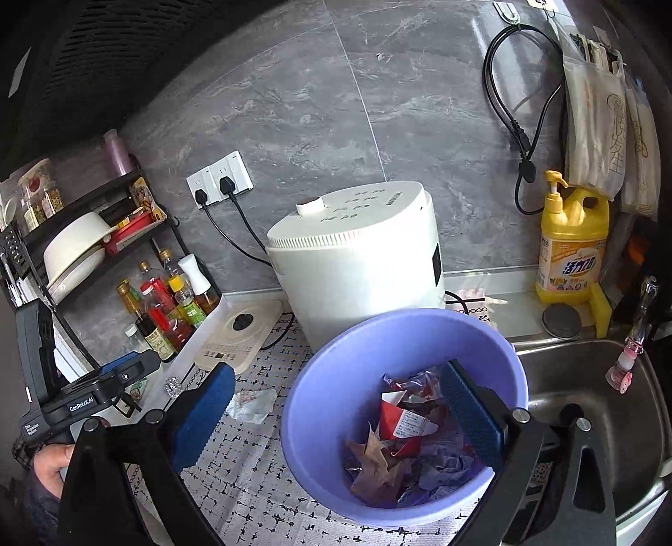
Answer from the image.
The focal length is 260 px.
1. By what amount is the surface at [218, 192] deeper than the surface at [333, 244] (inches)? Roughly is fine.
10 in
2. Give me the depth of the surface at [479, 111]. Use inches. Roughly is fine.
12 in
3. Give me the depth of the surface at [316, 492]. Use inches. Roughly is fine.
5 in
